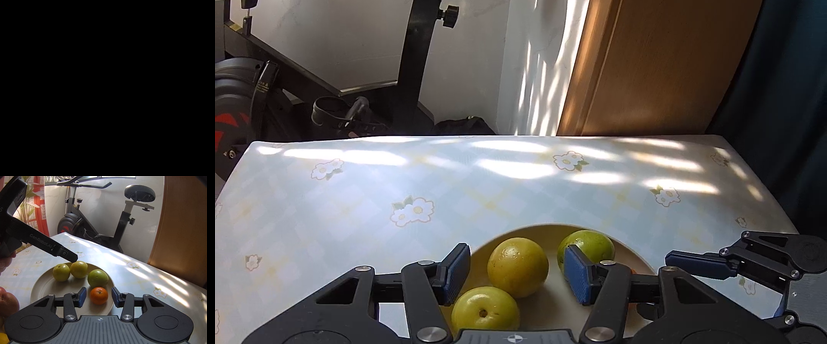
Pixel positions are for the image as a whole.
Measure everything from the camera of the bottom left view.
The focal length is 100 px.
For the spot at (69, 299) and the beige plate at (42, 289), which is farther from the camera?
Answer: the beige plate at (42, 289)
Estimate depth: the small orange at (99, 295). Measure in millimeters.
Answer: approx. 187 mm
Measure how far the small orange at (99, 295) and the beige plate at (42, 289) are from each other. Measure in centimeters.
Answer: approx. 14.8 cm
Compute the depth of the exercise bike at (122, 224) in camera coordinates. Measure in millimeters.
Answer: approx. 654 mm
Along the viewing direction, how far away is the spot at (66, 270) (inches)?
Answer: approx. 9.1 in
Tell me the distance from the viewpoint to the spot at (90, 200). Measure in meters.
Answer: approx. 0.959 m
